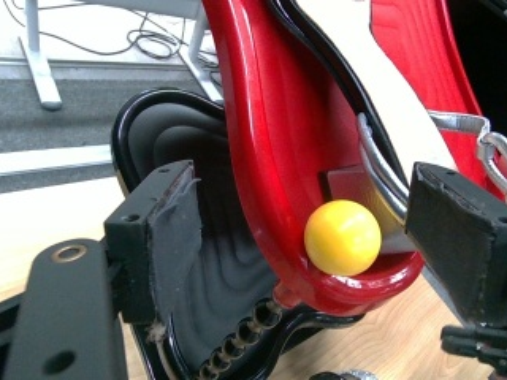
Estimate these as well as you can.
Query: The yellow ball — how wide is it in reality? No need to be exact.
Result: Around 3 centimeters
